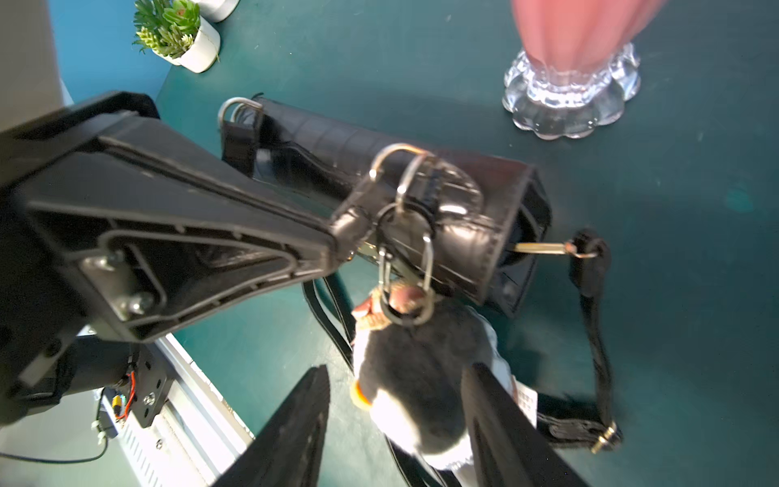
**How far forward until the jaws are level with the black glossy bag at pixel (337,138), in inches? Return JSON.**
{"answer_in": 4}

**To get the black glossy bag at pixel (337,138) straight ahead of the gripper, up or down in its camera view? Return JSON.**
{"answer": "up"}

**Fingertips: closer than 2 inches to the penguin decoration at pixel (418,367)? Return JSON.**
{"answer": true}

**How should I move, left or right, to get my gripper in line with the black glossy bag at pixel (337,138)? Return JSON.**
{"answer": "left"}

